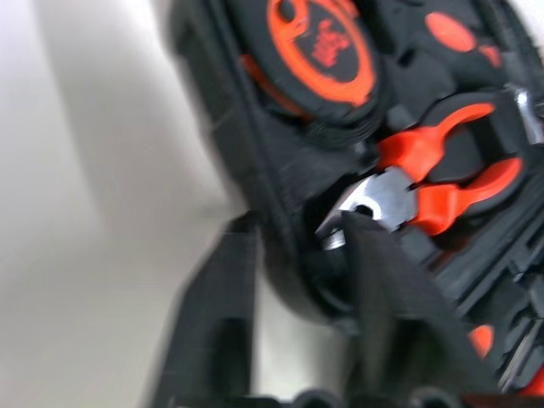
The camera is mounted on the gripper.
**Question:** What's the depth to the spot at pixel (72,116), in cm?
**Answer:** approx. 9.7 centimeters

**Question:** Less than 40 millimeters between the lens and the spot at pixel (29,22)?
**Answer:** no

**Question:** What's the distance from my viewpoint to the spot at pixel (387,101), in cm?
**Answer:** approx. 12.5 centimeters

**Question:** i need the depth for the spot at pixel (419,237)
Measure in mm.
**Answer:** approx. 118 millimeters

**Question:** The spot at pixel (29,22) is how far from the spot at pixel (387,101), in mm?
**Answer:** approx. 118 millimeters

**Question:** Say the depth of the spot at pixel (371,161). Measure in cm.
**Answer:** approx. 11.7 centimeters

